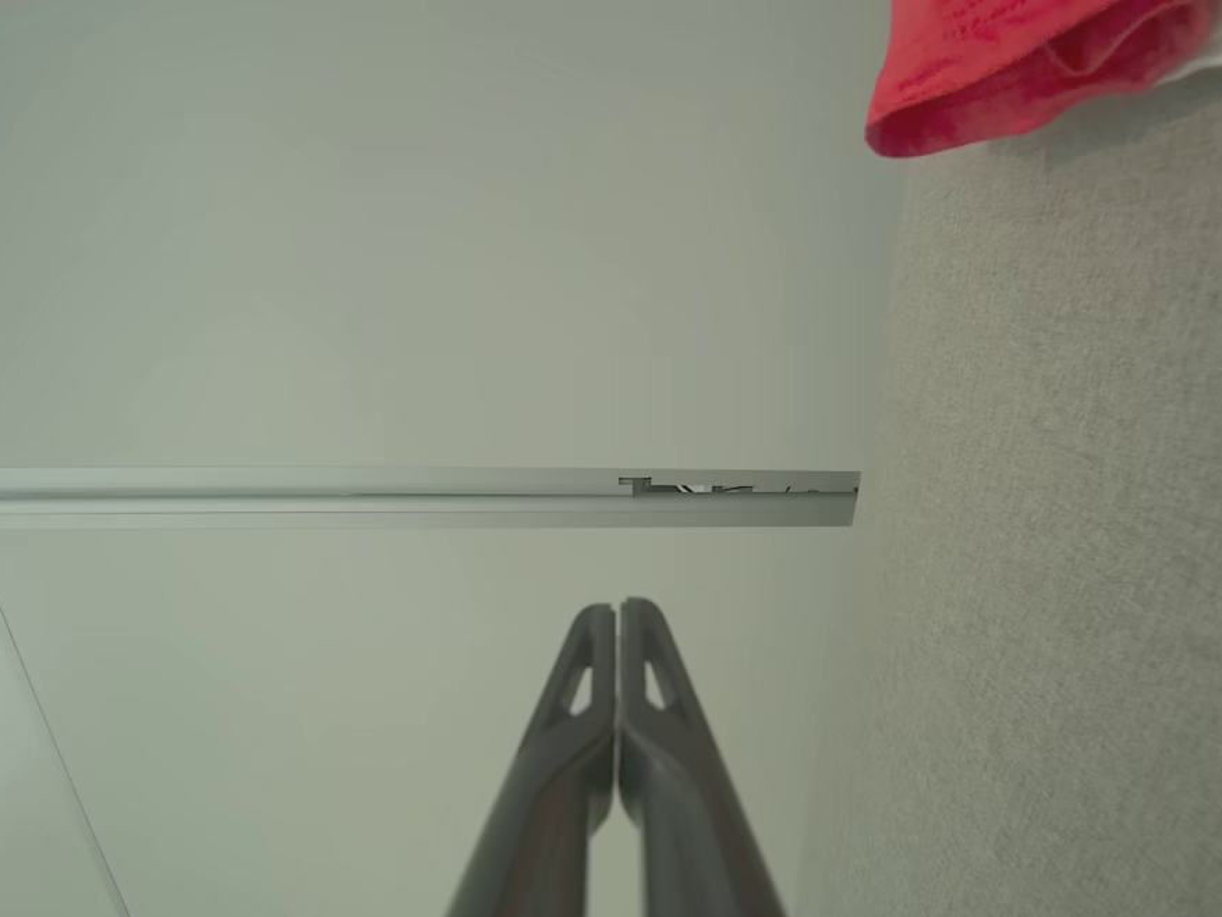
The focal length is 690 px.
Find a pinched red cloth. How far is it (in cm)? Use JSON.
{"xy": [994, 60], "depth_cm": 15.6}
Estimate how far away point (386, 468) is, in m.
0.753
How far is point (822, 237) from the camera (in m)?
0.647
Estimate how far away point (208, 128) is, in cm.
61.7
